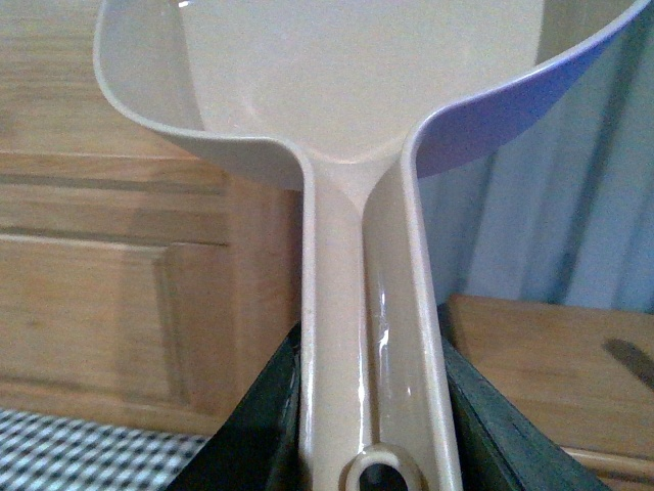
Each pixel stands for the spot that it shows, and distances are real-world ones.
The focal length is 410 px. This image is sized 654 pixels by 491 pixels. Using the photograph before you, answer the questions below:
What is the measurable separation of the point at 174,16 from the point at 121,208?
0.718 ft

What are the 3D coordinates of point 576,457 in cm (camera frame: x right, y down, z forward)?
(31.3, 25.8, 50.4)

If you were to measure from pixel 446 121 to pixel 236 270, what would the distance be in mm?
332

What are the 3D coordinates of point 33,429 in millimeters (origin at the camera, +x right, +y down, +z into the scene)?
(-360, 218, 496)

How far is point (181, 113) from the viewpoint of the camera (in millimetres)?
204

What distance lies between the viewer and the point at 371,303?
97 millimetres

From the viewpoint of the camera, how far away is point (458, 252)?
832 millimetres

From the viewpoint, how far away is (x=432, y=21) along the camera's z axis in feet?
0.617

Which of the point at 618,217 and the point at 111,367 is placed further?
the point at 618,217

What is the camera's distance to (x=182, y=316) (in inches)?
16.99

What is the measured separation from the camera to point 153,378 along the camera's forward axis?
0.466 metres

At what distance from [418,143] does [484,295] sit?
852 mm

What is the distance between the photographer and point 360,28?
19.7 centimetres

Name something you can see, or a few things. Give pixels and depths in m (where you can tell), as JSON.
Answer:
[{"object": "nightstand", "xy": [542, 358]}, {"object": "pale beige dustpan", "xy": [358, 82], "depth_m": 0.192}]

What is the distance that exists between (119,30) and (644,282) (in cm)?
95.8

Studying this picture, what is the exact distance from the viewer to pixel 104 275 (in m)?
0.423

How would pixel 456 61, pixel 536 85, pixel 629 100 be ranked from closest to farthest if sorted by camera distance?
pixel 536 85, pixel 456 61, pixel 629 100
